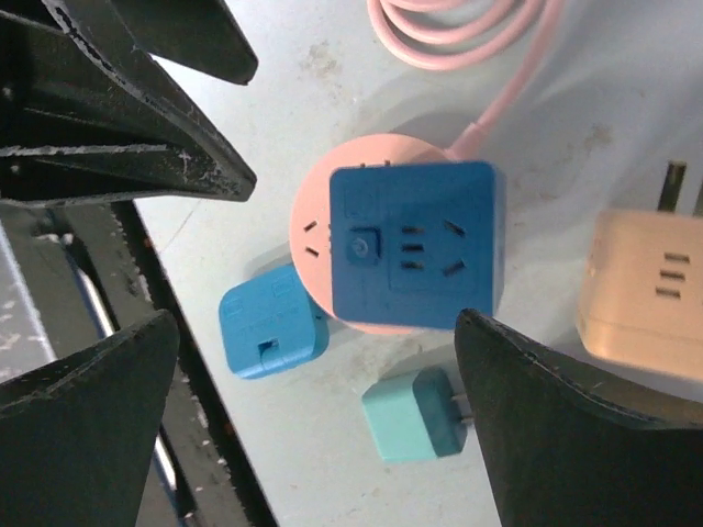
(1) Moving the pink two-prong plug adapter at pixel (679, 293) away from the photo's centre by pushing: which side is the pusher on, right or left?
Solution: Left.
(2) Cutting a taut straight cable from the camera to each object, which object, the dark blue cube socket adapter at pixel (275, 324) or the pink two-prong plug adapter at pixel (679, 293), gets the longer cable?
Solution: The dark blue cube socket adapter.
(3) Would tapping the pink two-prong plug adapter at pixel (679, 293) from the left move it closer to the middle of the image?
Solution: No.
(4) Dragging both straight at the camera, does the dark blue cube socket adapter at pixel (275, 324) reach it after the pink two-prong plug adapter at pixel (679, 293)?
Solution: Yes.
